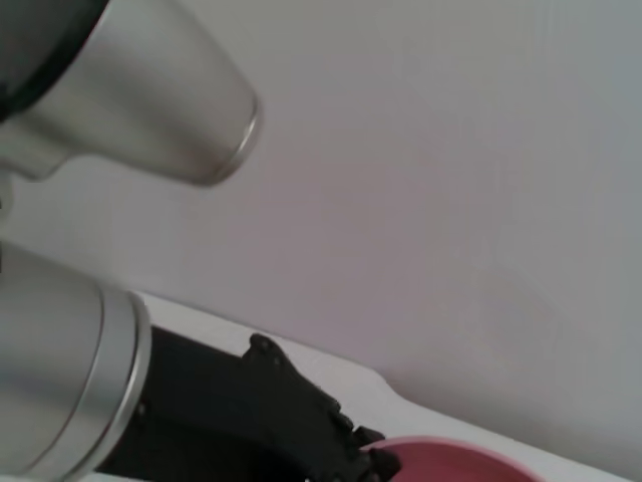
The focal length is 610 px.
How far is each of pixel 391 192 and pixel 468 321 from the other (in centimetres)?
11.7

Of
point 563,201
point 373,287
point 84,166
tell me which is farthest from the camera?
point 84,166

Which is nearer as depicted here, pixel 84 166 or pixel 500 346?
pixel 500 346

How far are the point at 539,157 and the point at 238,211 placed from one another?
0.284 m

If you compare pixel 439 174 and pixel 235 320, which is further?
pixel 235 320

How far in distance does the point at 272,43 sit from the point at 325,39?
0.051m

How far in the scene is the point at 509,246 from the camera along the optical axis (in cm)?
42.2

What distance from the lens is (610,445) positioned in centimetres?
45.8

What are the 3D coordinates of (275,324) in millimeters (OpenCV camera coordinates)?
(-53, 83, 608)

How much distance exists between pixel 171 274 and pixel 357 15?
37.0 centimetres

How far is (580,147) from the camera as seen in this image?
367 mm

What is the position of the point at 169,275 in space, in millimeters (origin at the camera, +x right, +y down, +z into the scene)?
(-174, 36, 669)

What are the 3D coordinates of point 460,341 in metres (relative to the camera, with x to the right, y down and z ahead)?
(0.106, 0.079, 0.484)

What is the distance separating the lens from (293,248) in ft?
1.785

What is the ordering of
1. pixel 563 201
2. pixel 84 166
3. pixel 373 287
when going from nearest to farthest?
pixel 563 201
pixel 373 287
pixel 84 166

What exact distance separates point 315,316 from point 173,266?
0.186 metres

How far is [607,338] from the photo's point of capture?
415 mm

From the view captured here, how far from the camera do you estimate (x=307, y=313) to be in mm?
571

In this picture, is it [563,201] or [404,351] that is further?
[404,351]

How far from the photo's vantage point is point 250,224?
1.853 ft

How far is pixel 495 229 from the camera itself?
42.3 cm

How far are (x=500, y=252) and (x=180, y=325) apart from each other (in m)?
0.366

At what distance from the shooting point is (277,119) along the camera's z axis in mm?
490
